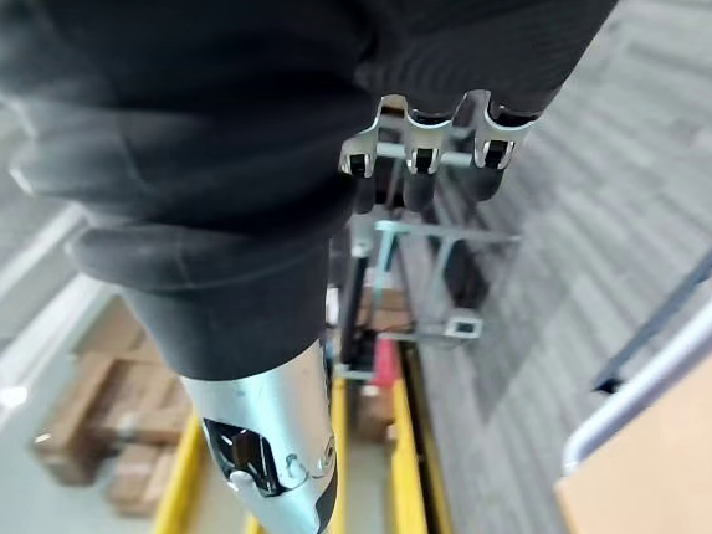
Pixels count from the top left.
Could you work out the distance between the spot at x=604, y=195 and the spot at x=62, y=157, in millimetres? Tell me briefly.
The real-world distance between the spot at x=604, y=195 and the spot at x=62, y=157 is approximately 1251 millimetres.
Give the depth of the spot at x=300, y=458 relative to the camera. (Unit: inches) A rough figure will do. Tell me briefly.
From the viewpoint of this photo, the spot at x=300, y=458 is 3 inches away.
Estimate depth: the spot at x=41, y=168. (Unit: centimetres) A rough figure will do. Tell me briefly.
Along the camera's viewing axis, the spot at x=41, y=168 is 4 centimetres out.
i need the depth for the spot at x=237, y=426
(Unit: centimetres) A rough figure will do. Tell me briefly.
The camera is separated from the spot at x=237, y=426 by 8 centimetres.
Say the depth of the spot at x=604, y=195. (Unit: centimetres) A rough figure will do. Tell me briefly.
Relative to the camera, the spot at x=604, y=195 sits at a depth of 105 centimetres.
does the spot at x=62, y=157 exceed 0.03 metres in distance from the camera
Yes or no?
Yes
